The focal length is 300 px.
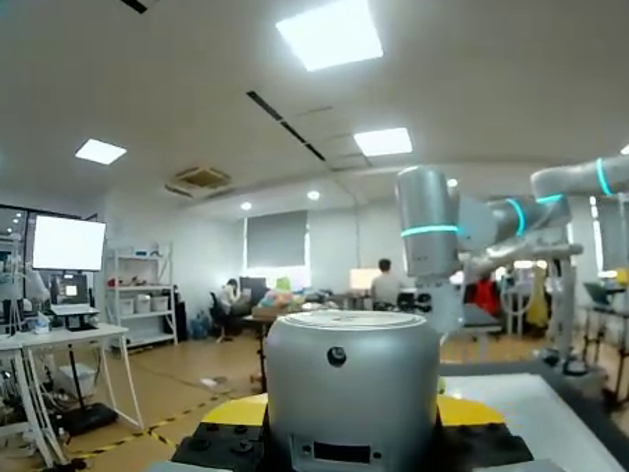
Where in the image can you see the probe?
(351,414)

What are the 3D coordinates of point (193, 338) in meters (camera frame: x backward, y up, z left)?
(-4.934, -1.810, 2.308)

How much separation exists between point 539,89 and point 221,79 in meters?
2.749

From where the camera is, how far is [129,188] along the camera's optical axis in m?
4.233

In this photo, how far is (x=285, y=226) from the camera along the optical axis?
18.621ft

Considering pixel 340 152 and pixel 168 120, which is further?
pixel 340 152

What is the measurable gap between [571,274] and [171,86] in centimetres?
359.3

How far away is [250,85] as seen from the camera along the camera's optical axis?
7.469ft

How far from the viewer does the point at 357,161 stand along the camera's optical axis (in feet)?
12.990

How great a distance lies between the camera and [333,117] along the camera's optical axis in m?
2.857

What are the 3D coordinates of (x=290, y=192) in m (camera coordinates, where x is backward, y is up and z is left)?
(-4.844, 0.725, 0.398)

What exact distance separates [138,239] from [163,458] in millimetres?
4028

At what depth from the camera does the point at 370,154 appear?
3708 mm

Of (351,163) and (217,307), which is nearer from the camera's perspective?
(351,163)

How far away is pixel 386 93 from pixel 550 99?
5.255 ft

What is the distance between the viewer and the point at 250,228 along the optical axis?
589.6 cm

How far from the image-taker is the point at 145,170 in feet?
12.099

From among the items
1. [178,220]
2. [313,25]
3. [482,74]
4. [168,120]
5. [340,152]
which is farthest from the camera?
[178,220]
